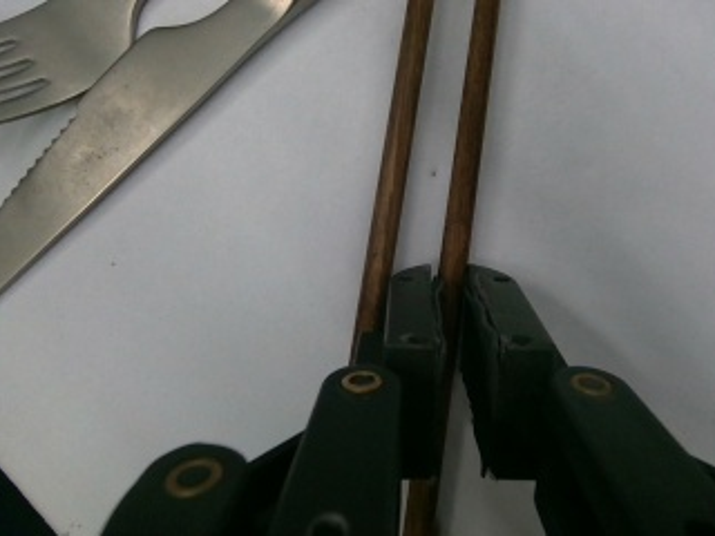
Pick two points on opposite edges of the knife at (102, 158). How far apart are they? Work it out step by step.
Real size ≈ 1.8 cm
Endpoints: (70, 124), (122, 180)
Apparent size = √((122 − 70)² + (180 − 124)²) = 76 px
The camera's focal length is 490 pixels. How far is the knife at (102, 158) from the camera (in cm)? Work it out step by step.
Depth = focal length × real size / apparent size = 490 × 1.8 / 76 = 11.6 cm
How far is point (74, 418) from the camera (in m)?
0.11
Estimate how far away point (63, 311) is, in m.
0.11
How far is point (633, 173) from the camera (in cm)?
10.9
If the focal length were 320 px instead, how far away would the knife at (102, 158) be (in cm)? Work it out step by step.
Depth = focal length × real size / apparent size = 320 × 1.8 / 76 = 7.6 cm
